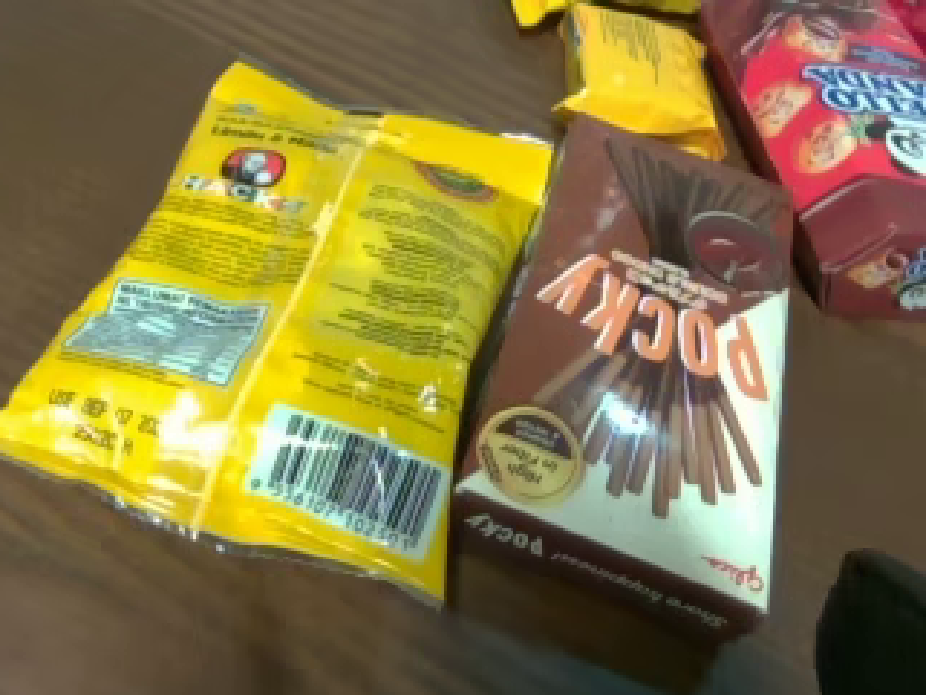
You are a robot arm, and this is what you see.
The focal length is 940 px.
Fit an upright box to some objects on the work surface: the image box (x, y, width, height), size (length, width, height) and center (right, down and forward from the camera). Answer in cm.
brown Pocky box: [453, 118, 340, 522], [14.0, 7.4, 3.0], [4.7, 0.2, 26.7] cm

